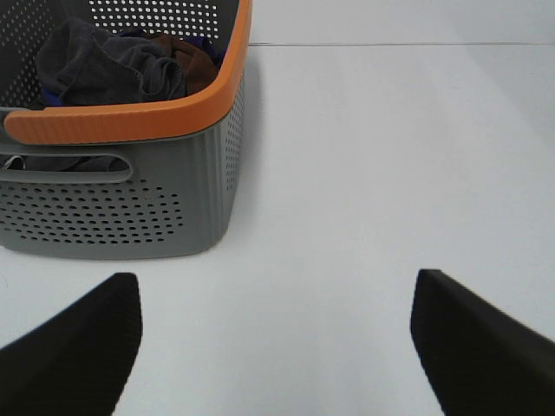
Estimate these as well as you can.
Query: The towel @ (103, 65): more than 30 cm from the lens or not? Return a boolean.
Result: True
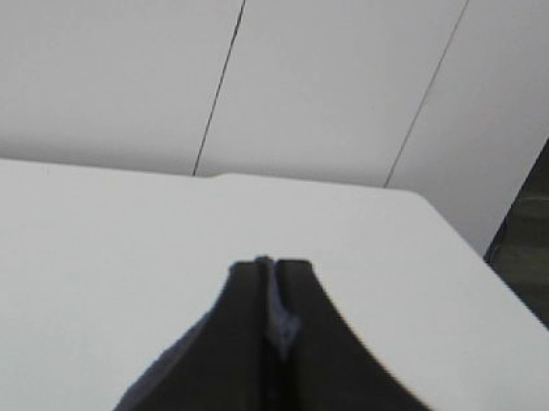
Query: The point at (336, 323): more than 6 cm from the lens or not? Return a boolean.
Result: True
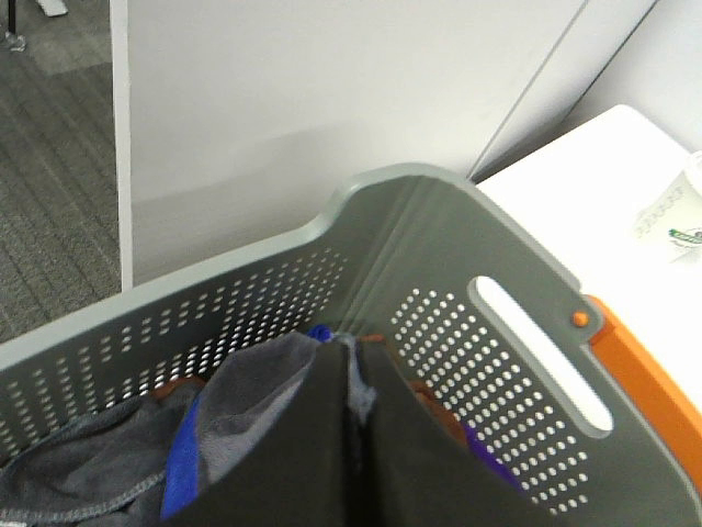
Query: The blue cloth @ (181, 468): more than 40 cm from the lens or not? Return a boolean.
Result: False
